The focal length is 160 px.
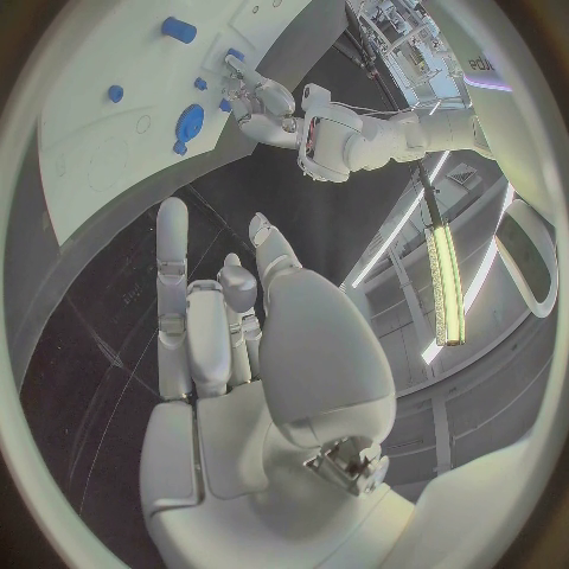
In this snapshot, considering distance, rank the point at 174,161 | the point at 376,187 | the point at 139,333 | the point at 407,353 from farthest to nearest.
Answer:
the point at 407,353 → the point at 376,187 → the point at 139,333 → the point at 174,161

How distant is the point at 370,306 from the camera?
2.673 metres

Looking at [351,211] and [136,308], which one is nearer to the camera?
[136,308]

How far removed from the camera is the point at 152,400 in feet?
1.576

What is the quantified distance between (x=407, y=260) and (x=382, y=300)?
0.806 m

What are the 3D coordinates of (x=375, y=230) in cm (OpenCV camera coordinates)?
(84.0, -37.5, 122.1)

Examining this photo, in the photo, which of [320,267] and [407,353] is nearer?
[320,267]

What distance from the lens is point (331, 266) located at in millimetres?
1330

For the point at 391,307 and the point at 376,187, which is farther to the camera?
the point at 391,307

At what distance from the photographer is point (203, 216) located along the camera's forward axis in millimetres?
903

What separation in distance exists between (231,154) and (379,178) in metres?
1.163

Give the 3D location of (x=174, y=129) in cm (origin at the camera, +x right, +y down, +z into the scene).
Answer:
(-17.8, -21.1, 18.8)

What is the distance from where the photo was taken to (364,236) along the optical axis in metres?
1.247

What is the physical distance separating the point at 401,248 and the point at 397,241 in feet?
0.543

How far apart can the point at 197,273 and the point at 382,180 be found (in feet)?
4.774

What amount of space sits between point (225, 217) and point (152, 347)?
76.7 centimetres

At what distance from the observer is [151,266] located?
0.641 meters

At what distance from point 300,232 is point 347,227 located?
1.319 feet

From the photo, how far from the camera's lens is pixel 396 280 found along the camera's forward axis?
7.932 ft

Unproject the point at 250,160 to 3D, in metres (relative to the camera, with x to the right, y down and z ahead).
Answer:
(-0.166, -0.579, 0.821)

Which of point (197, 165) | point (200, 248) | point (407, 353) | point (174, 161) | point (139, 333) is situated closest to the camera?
point (174, 161)

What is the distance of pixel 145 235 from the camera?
646mm

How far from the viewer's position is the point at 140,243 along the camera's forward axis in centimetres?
62.0
